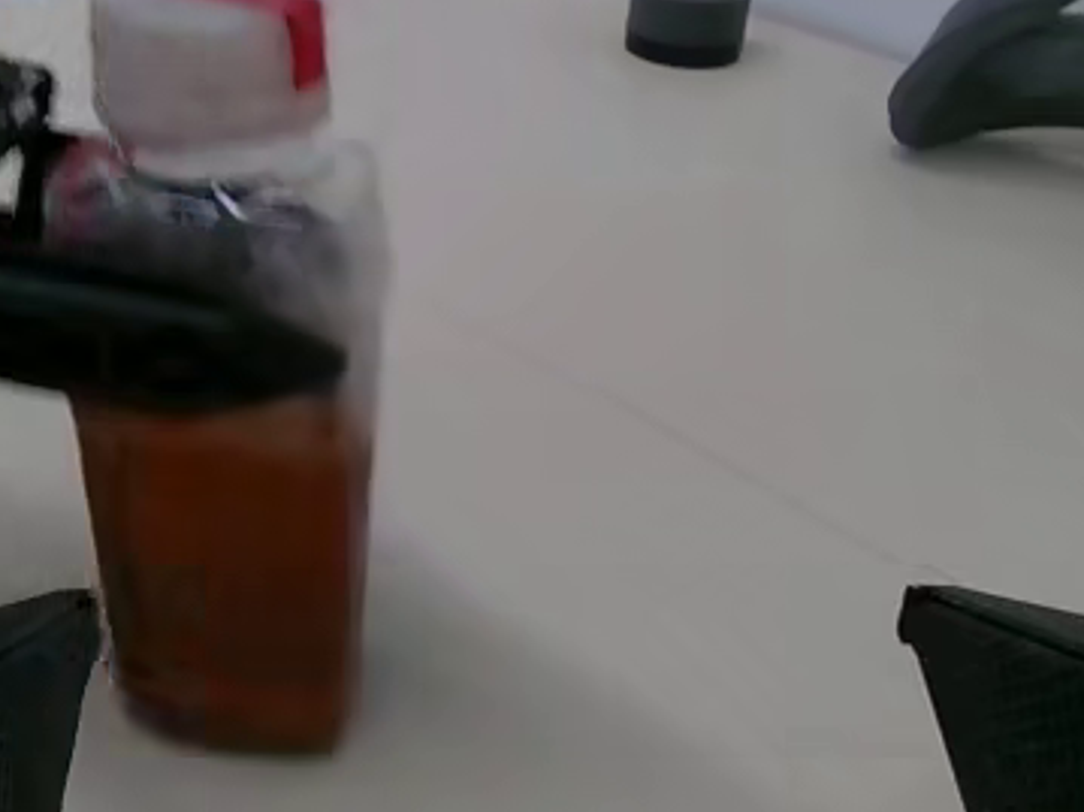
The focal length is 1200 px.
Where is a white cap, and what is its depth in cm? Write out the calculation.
Location: (206, 49)
Opposite edges: (96, 63), (325, 50)
Apparent size = √((325 − 96)² + (63 − 50)²) = 229 px
Physical size ≈ 3.7 cm
Depth = focal length × physical size ÷ apparent size = 1200 × 3.7 ÷ 229 = 19.4 cm
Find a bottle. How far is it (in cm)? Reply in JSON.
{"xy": [227, 517], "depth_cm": 22.8}
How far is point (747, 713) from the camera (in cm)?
28.2
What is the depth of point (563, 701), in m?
0.283
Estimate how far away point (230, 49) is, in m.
0.184
